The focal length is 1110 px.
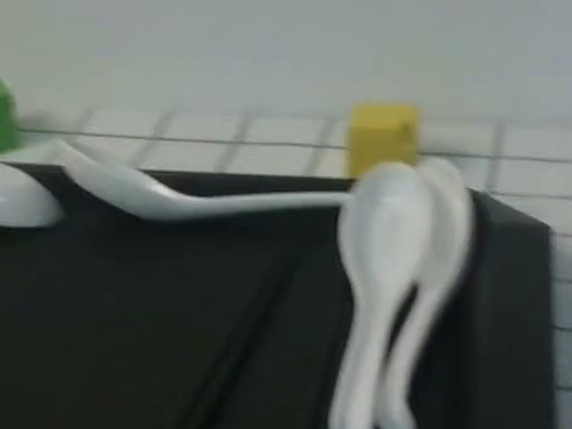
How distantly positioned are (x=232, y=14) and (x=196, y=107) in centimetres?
6.5

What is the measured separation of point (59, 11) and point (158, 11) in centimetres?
5.4

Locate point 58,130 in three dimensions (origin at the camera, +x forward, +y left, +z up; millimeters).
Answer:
(611, 123, 46)

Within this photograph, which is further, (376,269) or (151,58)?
(151,58)

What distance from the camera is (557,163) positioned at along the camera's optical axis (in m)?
0.559

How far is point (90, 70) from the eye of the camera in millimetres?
617

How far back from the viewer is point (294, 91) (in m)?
0.618

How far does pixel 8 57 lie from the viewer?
0.621 meters

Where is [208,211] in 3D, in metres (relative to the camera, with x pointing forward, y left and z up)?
(0.512, 0.035, 0.001)

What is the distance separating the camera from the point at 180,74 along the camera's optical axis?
0.615m

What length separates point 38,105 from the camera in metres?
0.633

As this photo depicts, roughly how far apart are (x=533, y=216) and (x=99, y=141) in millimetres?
234

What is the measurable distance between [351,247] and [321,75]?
17.1 cm

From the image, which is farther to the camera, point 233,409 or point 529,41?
point 529,41

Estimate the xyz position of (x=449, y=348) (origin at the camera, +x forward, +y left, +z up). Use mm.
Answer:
(414, -61, -50)

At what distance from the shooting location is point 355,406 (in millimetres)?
376

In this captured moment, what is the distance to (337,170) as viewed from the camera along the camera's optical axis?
1.852 ft

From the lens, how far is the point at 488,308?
407mm

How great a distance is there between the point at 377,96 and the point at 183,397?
0.846ft

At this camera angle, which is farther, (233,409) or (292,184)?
(292,184)

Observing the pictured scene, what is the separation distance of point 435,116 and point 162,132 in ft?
0.490
